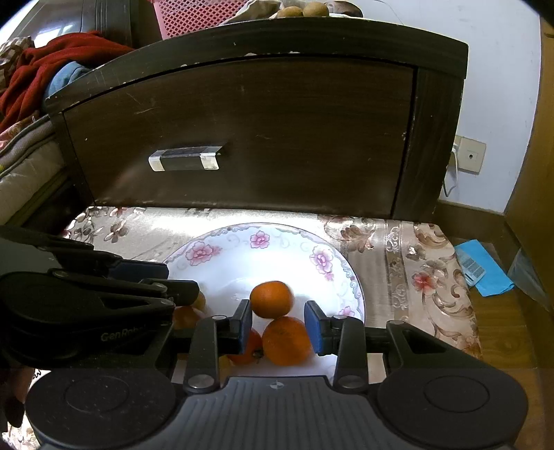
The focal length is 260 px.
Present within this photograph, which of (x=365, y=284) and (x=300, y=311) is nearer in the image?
(x=300, y=311)

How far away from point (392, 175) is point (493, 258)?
2.169 ft

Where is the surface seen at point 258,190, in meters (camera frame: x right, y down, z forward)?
(-0.022, -0.059, 0.275)

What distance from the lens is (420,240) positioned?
0.244 meters

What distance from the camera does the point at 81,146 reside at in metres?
0.280

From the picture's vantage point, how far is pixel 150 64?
190 mm

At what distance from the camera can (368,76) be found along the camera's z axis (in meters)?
0.170

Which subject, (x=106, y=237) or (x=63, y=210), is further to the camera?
(x=63, y=210)

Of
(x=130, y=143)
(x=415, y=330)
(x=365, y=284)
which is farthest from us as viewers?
(x=130, y=143)

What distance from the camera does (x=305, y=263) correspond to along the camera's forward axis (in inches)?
8.84

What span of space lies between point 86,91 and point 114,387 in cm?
35.5

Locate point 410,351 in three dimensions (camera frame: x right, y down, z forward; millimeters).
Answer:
(40, 32, 65)

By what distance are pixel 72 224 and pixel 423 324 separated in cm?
50.4

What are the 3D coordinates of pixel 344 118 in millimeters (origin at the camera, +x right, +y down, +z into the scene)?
(58, -111, 203)

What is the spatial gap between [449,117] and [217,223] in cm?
26.7

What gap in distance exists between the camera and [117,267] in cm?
15.1

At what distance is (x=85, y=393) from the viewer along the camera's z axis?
41 mm

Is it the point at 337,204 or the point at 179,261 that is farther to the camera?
the point at 337,204

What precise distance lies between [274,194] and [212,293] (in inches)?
4.87

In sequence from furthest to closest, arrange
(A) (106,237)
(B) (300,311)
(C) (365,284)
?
(A) (106,237), (C) (365,284), (B) (300,311)

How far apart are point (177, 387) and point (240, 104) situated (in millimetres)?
232

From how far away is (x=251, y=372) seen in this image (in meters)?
0.165

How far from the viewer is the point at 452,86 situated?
0.490 ft
